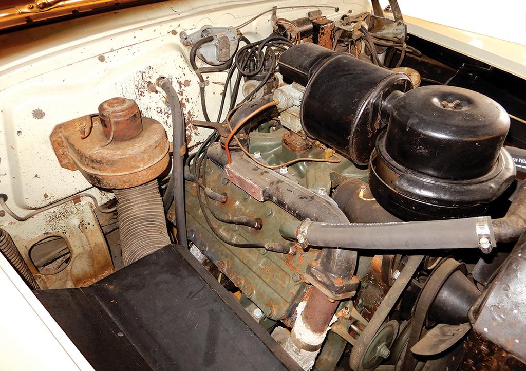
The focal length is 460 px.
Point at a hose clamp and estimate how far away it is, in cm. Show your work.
Location: (485, 234)
Edges: (482, 216), (488, 253)
Size in pixels = √((488 − 482)² + (253 − 216)²) = 37 px
True size ≈ 5.0 cm
Distance from the camera = focal length × true size ÷ size in pixels = 460 × 5.0 ÷ 37 = 62.2 cm
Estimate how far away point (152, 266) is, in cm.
87.0
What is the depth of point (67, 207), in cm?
101.6
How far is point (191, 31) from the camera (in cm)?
106.0
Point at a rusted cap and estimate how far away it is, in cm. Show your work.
Location: (120, 118)
Edges: (105, 100), (136, 135)
Size in pixels = √((136 − 105)² + (135 − 100)²) = 47 px
True size ≈ 9.3 cm
Distance from the camera = focal length × true size ÷ size in pixels = 460 × 9.3 ÷ 47 = 91.0 cm
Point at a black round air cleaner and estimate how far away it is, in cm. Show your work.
Location: (440, 153)
Edges: (373, 195), (507, 114)
Size in pixels = √((507 − 373)² + (195 − 114)²) = 157 px
True size ≈ 24.9 cm
Distance from the camera = focal length × true size ÷ size in pixels = 460 × 24.9 ÷ 157 = 73.0 cm
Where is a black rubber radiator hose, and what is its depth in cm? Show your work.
Location: (395, 234)
Edges: (281, 234), (491, 234)
Size in pixels = 491 − 281 = 210 px
True size ≈ 31.0 cm
Distance from the camera = focal length × true size ÷ size in pixels = 460 × 31.0 ÷ 210 = 67.9 cm
